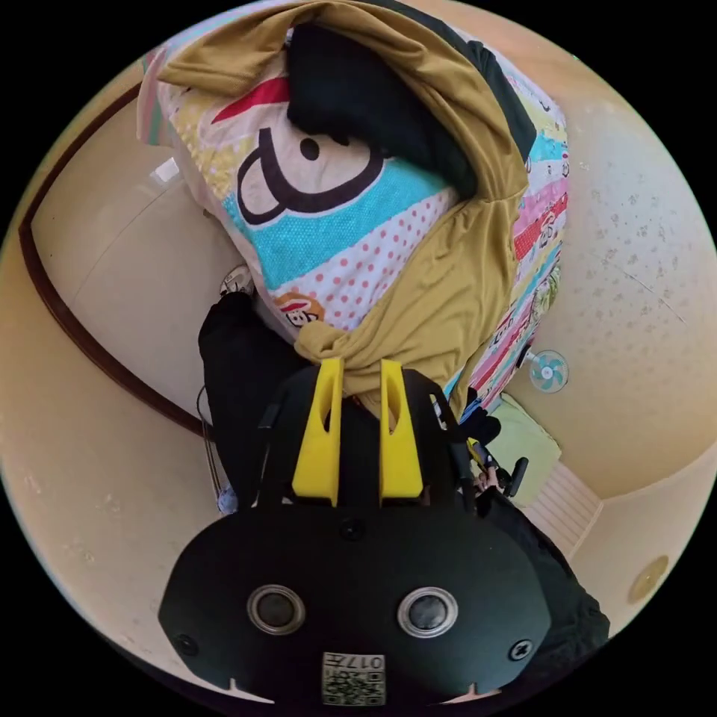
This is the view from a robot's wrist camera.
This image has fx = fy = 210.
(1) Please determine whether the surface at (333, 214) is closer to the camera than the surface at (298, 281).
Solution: Yes
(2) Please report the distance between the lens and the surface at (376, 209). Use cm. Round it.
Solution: 22cm
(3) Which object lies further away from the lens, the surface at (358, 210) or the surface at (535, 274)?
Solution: The surface at (535, 274)
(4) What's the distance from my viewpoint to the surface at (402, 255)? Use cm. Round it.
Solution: 29cm
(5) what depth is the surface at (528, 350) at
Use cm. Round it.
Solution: 163cm
